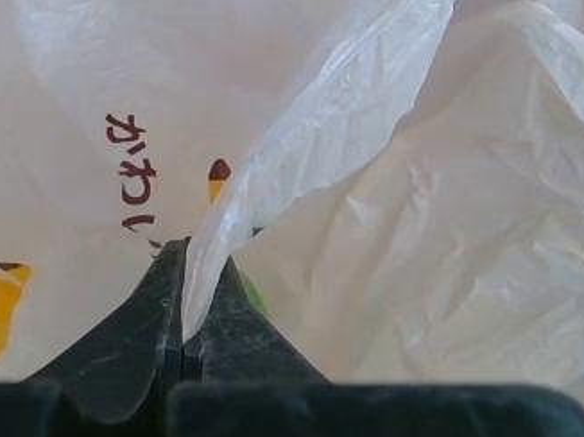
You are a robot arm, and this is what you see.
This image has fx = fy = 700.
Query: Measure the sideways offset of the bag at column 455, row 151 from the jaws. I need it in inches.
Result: right by 3.3
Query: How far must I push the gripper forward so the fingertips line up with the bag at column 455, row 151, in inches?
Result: 2.9
